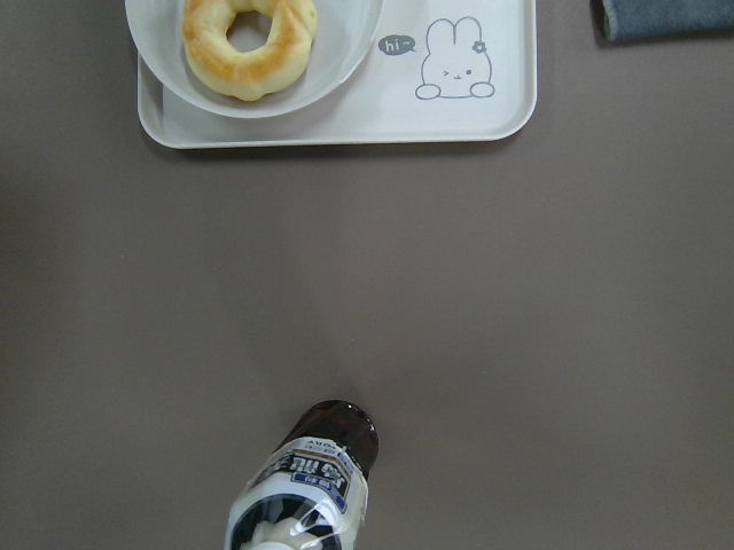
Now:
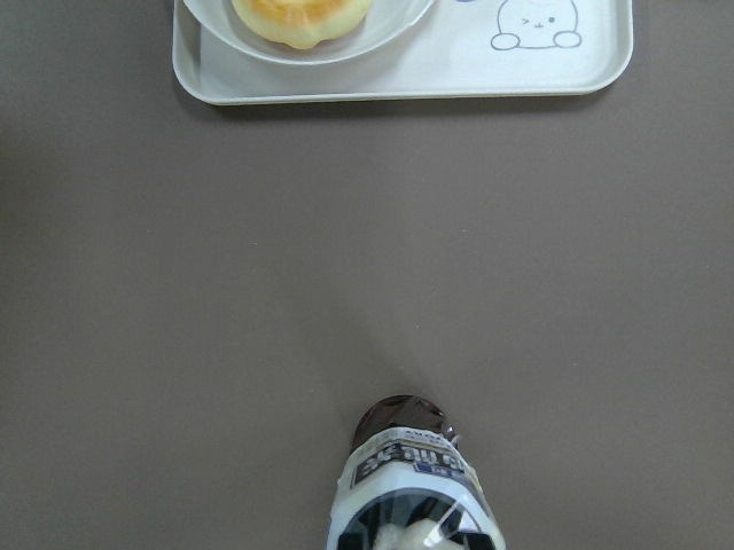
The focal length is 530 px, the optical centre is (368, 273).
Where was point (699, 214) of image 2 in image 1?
[591, 246]
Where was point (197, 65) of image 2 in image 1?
[161, 113]
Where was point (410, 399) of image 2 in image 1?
[337, 404]
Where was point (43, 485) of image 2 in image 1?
[40, 471]
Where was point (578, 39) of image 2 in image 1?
[491, 89]
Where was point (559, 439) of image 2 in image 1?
[466, 437]
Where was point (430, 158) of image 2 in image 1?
[362, 196]
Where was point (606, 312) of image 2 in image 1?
[509, 330]
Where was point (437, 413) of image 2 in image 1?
[362, 415]
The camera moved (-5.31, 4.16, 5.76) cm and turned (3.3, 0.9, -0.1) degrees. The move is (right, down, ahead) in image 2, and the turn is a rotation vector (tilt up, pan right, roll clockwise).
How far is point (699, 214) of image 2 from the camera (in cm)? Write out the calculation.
Match in image 1: (591, 246)
Lens distortion: small
Corrected for the turn = (591, 246) rotated by (-3.3, -0.9, 0.1) degrees = (581, 277)
Shift in x = 581 − 699 = -118 px
Pixels from centre = 581 − 368 = 213 px
Depth = (focal length × move right − pixels from centre × move ahead) ÷ shift = (530 × (-5.31) − 213 × 5.76) ÷ (-118) = (-2814.3 − 1226.88) ÷ (-118) = -4041.18 ÷ (-118) = 34.2 cm
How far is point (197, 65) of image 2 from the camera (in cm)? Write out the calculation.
Match in image 1: (161, 113)
Lens distortion: small
Corrected for the turn = (161, 113) rotated by (-3.3, -0.9, 0.1) degrees = (155, 145)
Shift in y = 145 − 65 = 80 px
Pixels from centre = 145 − 273 = -128 px
Depth = (focal length × move down − pixels from centre × move ahead) ÷ shift = (530 × 4.16 − (-128) × 5.76) ÷ 80 = (2204.8 − (-737.28)) ÷ 80 = 2942.08 ÷ 80 = 36.8 cm
